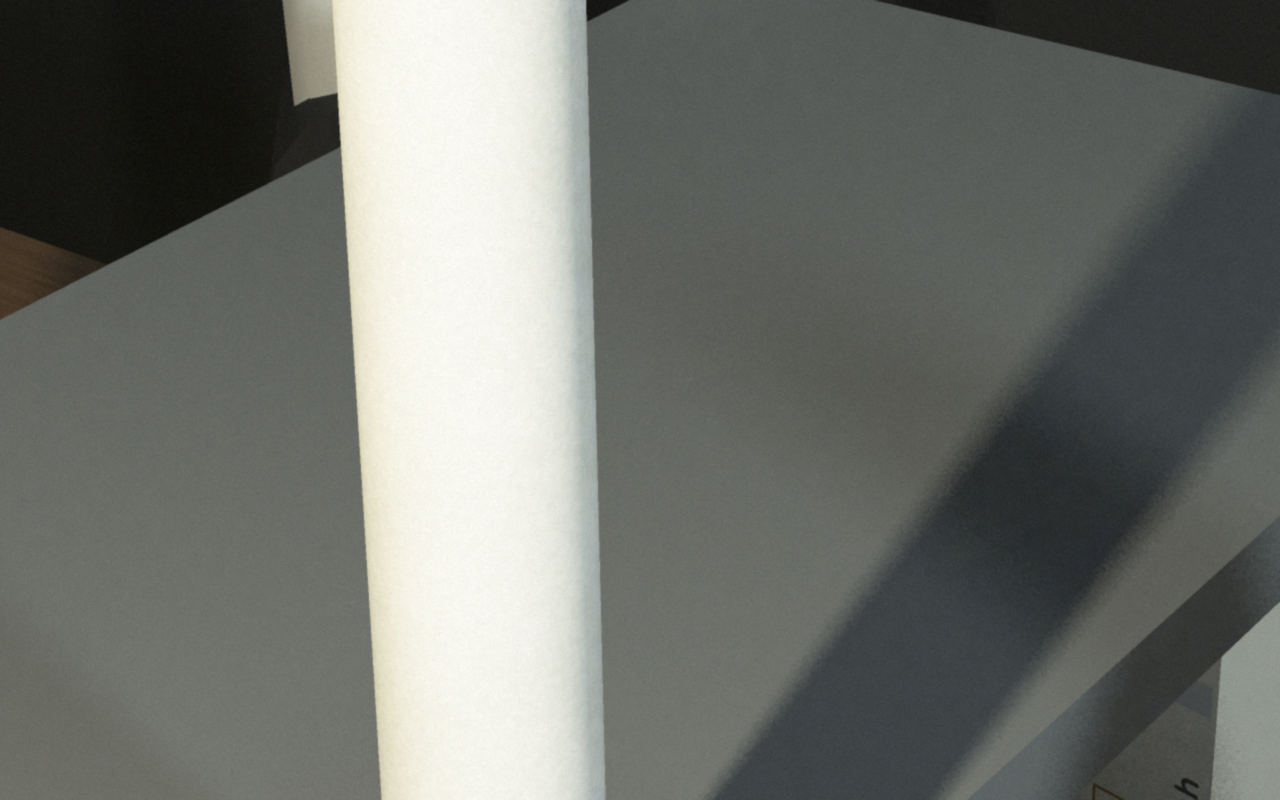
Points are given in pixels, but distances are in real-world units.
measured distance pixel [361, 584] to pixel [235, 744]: 0.039 m.
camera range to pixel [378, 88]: 0.265 m.
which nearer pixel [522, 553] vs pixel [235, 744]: Pixel [522, 553].
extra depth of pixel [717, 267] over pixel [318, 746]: 0.117 m.
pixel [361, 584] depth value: 0.436 m.
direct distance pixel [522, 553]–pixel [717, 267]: 0.239 m.
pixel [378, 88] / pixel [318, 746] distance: 0.153 m.
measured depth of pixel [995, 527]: 0.446 m.
